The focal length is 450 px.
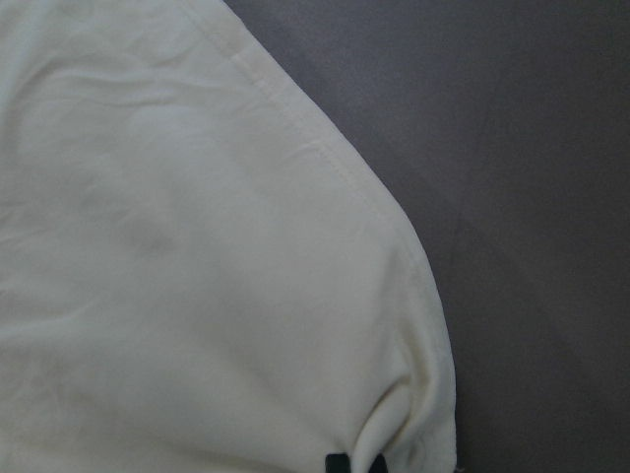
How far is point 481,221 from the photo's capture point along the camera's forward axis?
229 millimetres

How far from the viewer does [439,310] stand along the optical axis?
0.208 meters

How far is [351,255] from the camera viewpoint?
0.226 m

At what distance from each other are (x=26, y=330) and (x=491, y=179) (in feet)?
0.845

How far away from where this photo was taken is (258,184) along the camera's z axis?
25.0 cm

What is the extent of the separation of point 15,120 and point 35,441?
199mm

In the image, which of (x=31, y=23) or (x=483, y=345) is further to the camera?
(x=31, y=23)

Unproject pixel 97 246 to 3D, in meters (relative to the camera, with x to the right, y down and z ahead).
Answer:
(-0.120, 0.006, 0.250)

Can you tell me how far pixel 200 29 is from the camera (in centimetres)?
29.1

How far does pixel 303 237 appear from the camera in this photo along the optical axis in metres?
0.236

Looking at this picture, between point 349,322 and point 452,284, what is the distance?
0.055 m

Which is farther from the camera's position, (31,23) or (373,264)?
(31,23)

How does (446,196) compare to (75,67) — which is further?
(75,67)

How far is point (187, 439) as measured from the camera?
212mm

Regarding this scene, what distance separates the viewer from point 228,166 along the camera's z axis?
0.257m

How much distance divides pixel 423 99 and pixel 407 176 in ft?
0.156

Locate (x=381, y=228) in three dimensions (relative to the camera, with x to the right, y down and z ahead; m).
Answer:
(0.032, -0.003, 0.226)

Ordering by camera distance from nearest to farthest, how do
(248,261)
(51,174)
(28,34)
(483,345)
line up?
(483,345), (248,261), (51,174), (28,34)

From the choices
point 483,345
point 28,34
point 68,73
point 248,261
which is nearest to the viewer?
point 483,345

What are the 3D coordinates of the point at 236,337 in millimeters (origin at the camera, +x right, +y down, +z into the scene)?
(-39, 50, 223)

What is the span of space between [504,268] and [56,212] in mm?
246

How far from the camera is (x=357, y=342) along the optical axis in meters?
0.204

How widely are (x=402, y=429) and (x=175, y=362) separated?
0.112 m
